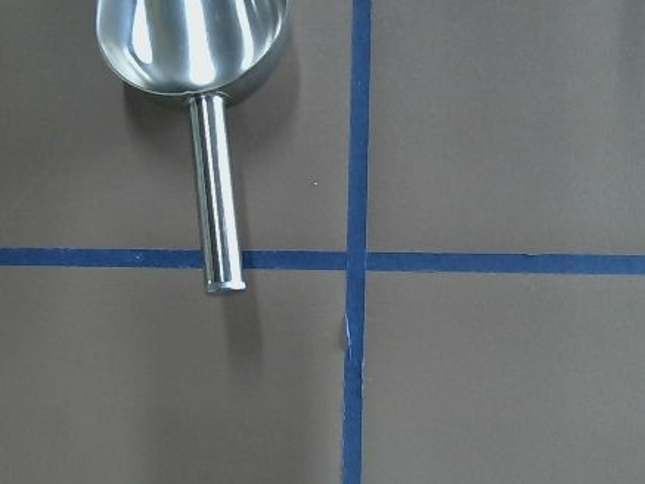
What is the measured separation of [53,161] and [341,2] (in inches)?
7.09

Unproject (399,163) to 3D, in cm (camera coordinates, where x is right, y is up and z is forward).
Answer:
(4.0, 4.2, 36.2)

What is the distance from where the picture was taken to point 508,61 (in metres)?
0.362

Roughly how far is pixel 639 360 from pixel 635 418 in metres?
0.029

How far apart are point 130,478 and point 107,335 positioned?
0.078 meters

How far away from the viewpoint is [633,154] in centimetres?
35.3

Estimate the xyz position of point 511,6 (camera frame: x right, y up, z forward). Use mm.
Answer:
(99, 123, 364)

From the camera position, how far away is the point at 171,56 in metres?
0.347

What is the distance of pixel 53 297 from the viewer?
1.218ft

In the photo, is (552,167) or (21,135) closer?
(552,167)

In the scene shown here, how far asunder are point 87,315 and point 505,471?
235mm

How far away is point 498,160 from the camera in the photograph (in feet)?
1.175

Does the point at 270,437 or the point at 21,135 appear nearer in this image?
the point at 270,437

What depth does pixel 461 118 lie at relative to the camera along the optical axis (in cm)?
36.1

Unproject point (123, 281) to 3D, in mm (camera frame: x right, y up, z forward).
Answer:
(-108, -21, 369)

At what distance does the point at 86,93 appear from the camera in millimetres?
379

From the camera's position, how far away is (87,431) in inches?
14.31

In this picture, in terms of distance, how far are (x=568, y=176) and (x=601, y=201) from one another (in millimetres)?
21

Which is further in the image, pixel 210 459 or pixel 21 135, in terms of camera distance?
pixel 21 135

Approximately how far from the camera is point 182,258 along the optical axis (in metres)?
0.367

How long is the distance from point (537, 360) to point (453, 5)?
0.191m
